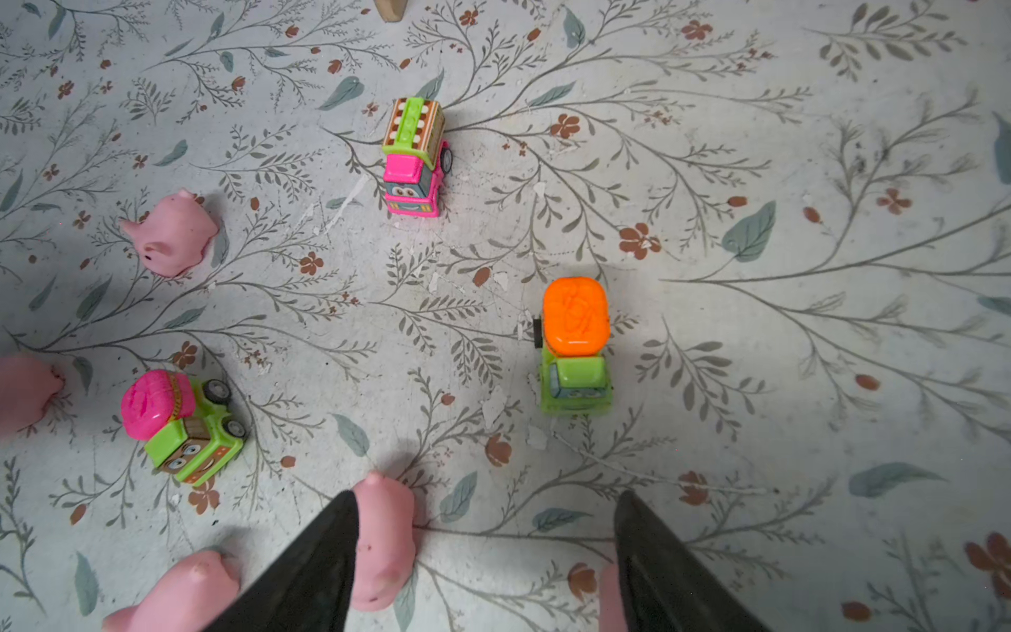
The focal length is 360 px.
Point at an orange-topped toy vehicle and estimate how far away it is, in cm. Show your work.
Pixel: (574, 330)
Endpoints: (570, 277), (574, 411)
Size in pixels = √((574 - 570)² + (411 - 277)²) = 134 px
Real size ≈ 5.1 cm
Distance = focal length × real size / size in pixels = 360 × 5.1 / 134 = 13.7 cm
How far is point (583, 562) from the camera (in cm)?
14.4
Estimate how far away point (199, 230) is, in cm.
21.2
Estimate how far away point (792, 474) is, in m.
0.139
